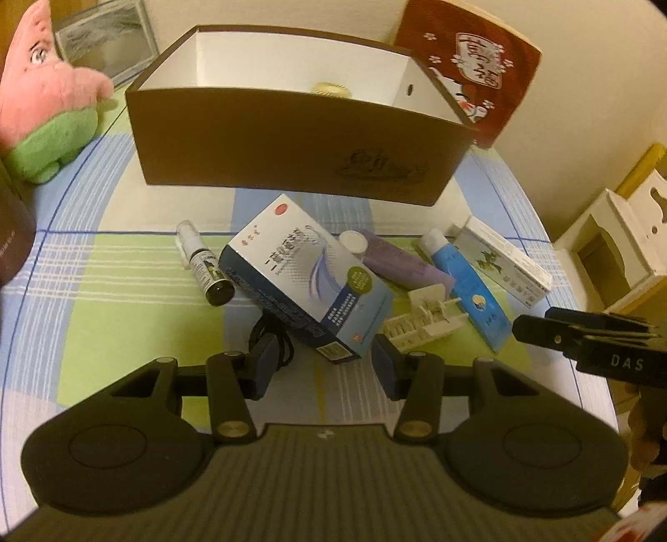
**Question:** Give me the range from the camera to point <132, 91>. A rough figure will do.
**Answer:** About 20 cm.

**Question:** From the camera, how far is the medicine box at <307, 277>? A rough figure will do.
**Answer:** It's roughly 21 cm from the lens.

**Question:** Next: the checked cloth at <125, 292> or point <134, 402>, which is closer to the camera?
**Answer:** Point <134, 402>, by the look of it.

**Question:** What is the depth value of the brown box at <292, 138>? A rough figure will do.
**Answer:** Approximately 27 cm.

